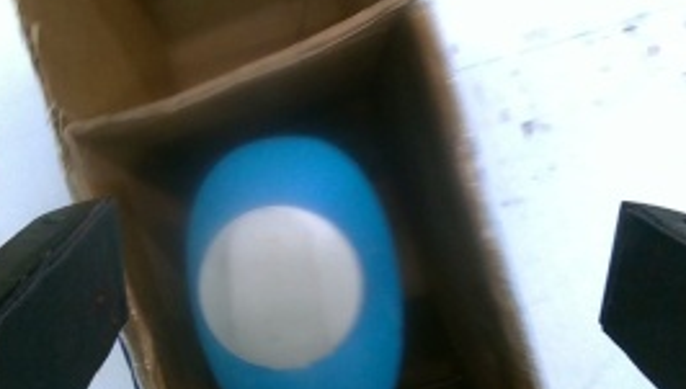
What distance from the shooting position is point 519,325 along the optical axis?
140 millimetres

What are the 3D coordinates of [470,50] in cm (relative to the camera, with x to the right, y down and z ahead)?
(6.9, -7.8, 30.7)

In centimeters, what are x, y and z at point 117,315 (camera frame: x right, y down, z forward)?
(-3.9, 2.1, 9.5)

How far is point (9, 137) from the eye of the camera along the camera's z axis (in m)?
0.306

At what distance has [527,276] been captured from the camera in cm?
30.6

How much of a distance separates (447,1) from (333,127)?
0.093 meters

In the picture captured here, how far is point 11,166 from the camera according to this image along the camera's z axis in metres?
0.306

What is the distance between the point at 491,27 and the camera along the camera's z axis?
0.308m

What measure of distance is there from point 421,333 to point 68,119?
0.706 ft

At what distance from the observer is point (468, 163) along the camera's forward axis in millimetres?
143

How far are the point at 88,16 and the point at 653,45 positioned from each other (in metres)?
0.282

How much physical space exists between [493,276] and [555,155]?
187mm

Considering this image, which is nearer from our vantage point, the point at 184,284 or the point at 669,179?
the point at 184,284

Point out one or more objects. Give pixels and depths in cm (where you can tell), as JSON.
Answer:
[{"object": "bottle", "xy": [297, 289]}, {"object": "box", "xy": [462, 264]}, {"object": "cardboard divider", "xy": [238, 81], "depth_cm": 14.1}]

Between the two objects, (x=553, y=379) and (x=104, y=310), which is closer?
(x=104, y=310)

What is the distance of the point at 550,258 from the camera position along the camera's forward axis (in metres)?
0.307

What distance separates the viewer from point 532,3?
0.308m

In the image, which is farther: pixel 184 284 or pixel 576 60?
pixel 576 60
